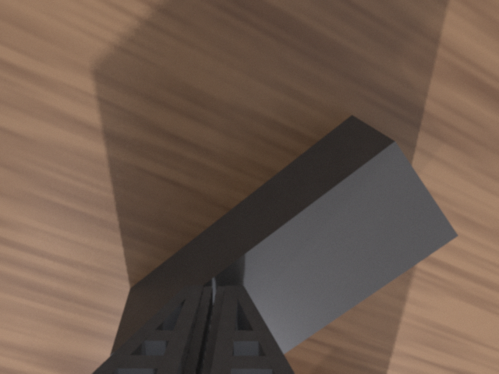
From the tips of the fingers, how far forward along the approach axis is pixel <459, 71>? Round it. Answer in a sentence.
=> Along the gripper's pointing direction, pixel <459, 71> lies ahead of the fingertips by 3 cm.
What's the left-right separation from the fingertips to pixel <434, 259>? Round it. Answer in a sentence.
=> The off-center distance of pixel <434, 259> from the gripper centerline is 8 cm to the right.
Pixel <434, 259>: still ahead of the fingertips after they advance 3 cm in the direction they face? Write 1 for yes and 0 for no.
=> 1
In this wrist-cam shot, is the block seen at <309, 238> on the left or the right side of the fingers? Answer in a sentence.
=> Aligning the TCP with the block seen at <309, 238> requires a shift to the right.
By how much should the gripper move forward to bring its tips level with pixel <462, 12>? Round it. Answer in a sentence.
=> Pixel <462, 12> lies ahead of the gripper tips, along the gripper axis, by 3 cm.
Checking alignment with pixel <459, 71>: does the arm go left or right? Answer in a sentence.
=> Relative to the end effector, pixel <459, 71> falls on the right.
